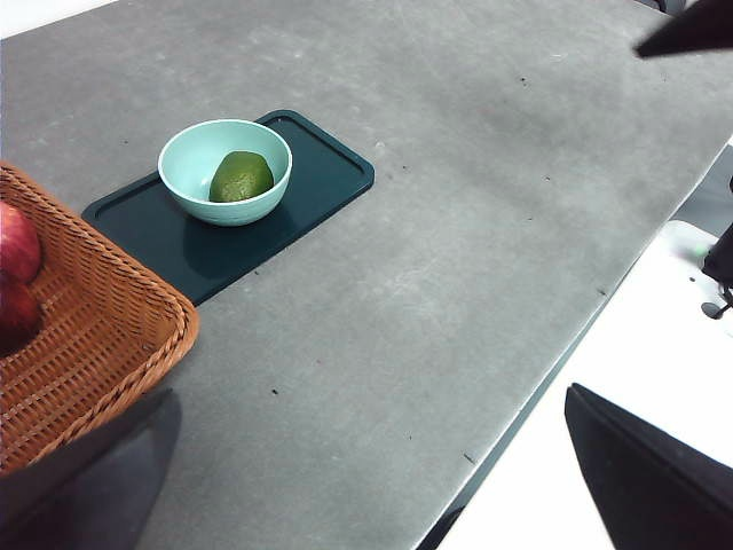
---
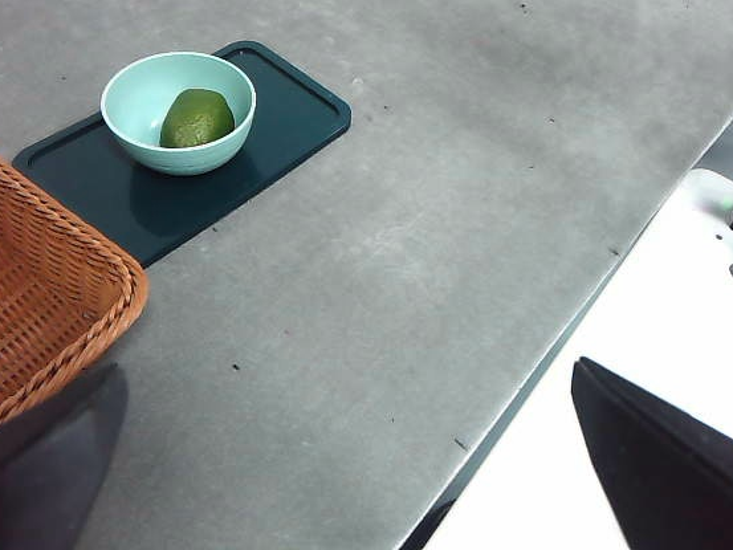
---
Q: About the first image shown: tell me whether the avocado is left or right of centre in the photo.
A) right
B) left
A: B) left
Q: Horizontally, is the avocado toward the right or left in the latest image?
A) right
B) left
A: B) left
